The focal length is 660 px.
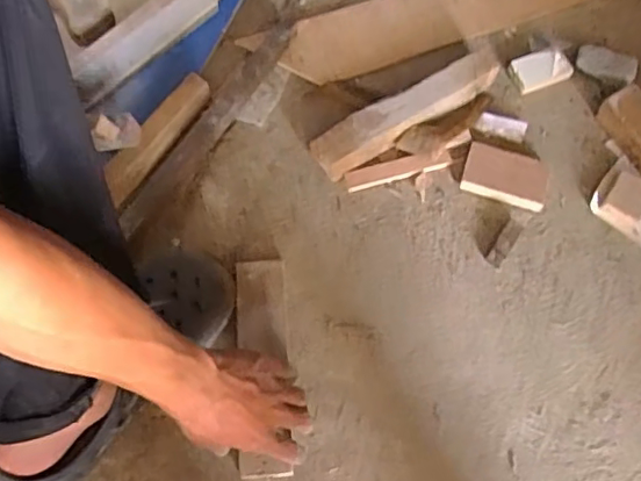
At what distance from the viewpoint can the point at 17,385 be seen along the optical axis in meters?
0.48

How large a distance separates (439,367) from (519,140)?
11.47 inches

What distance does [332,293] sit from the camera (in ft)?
2.35

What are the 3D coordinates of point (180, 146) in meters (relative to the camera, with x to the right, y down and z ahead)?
(-0.158, -0.106, 0.751)

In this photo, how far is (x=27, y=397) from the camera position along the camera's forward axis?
0.50 m

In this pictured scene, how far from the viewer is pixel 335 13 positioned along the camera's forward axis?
33.27 inches

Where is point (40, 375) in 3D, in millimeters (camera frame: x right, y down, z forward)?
(-203, 98, 481)

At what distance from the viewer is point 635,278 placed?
0.73 metres

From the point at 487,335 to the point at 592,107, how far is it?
32.6cm

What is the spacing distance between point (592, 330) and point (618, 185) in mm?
175

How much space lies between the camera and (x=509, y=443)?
0.66 m

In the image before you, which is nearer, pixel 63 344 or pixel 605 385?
pixel 63 344

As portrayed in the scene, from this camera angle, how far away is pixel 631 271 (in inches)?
28.78

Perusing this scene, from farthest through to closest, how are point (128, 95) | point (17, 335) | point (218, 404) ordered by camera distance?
1. point (128, 95)
2. point (218, 404)
3. point (17, 335)

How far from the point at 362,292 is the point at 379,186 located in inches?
5.07

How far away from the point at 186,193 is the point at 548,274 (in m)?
0.42

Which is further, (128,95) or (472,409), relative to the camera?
(128,95)

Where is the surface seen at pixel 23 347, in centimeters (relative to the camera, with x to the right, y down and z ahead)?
(-15.9, 5.7, 35.5)

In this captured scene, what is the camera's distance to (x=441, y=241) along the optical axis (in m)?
0.74

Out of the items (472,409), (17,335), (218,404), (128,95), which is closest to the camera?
(17,335)

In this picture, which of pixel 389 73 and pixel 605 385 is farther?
pixel 389 73

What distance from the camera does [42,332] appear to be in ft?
1.11

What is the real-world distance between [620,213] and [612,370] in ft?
0.59
